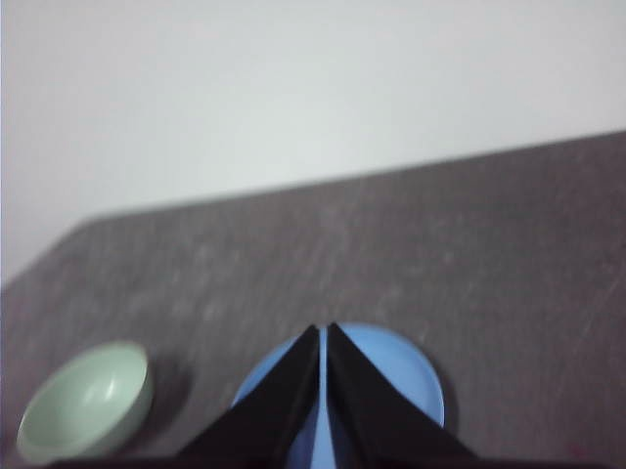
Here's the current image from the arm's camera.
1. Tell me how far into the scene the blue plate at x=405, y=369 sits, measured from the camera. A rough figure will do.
43 cm.
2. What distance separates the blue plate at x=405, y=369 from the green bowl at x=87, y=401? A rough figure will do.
36 cm.
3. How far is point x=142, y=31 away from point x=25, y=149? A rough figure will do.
42 cm.
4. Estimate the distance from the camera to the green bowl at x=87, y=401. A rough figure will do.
51 cm.
